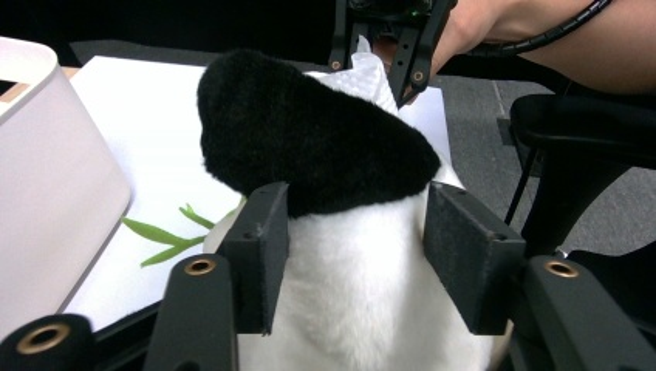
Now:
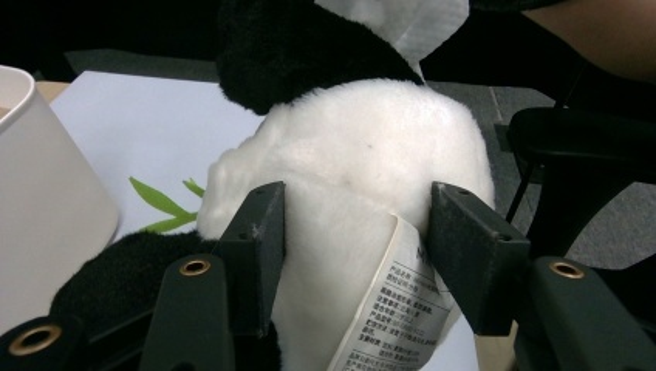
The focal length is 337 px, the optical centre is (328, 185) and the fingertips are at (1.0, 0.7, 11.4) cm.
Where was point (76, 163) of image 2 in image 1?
[92, 137]
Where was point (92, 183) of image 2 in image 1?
[106, 158]
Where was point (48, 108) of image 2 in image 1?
[68, 83]
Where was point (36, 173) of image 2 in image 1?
[56, 145]
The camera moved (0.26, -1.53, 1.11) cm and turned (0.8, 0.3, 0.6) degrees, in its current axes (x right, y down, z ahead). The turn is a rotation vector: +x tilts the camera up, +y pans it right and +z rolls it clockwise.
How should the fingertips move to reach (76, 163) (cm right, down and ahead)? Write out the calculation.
Match in image 1: (92, 137)
Lens distortion: small
With the camera's turn undone = (92, 137) rotated by (-0.8, -0.3, -0.6) degrees = (89, 144)
Parallax in y = 144 − 163 = -19 px
Pixels from centre = 144 − 185 = -41 px
Depth = (focal length × move down − pixels from centre × move ahead) / parallax = (337 × (-1.53) − (-41) × 1.11) / (-19) = (-515.61 − (-45.51)) / (-19) = -470.1 / (-19) = 24.7 cm
Right of the camera ≈ -18.7 cm
Down from the camera ≈ -1.7 cm
Offset = (right, down, depth) − fingertips = (-18.7, -1.7, 24.7) − (1.0, 0.7, 11.4) = (-19.7, -2.4, 13.3) cm
Between the fingers? no
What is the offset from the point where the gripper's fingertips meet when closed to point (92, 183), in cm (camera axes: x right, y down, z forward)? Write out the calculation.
Match in image 1: (106, 158)
Lens distortion: small
With the camera's turn undone = (106, 158) rotated by (-0.8, -0.3, -0.6) degrees = (103, 165)
Parallax in y = 165 − 183 = -18 px
Pixels from centre = 165 − 185 = -20 px
Depth = (focal length × move down − pixels from centre × move ahead) / parallax = (337 × (-1.53) − (-20) × 1.11) / (-18) = (-515.61 − (-22.2)) / (-18) = -493.41 / (-18) = 27.4 cm
Right of the camera ≈ -19.4 cm
Down from the camera ≈ -0.2 cm
Offset = (right, down, depth) − fingertips = (-19.4, -0.2, 27.4) − (1.0, 0.7, 11.4) = (-20.4, -0.9, 16.0) cm
Between the fingers? no
